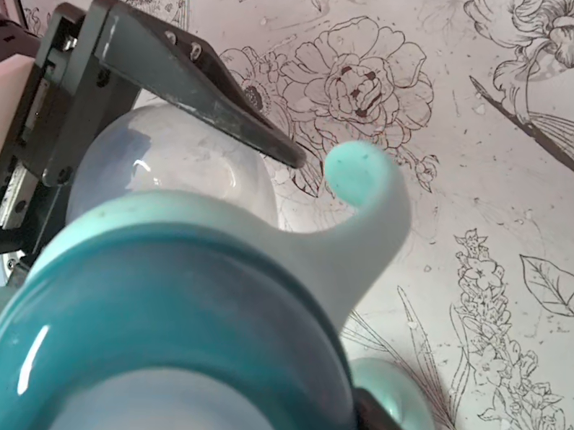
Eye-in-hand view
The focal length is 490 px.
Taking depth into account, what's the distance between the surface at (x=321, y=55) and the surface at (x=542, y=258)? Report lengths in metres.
~0.197 metres
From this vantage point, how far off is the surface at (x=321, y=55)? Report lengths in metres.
~0.406 metres
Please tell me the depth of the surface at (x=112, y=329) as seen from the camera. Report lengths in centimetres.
~6.9 centimetres
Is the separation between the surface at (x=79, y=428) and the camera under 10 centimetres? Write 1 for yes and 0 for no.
1
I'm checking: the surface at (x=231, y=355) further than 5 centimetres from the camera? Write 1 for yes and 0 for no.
1
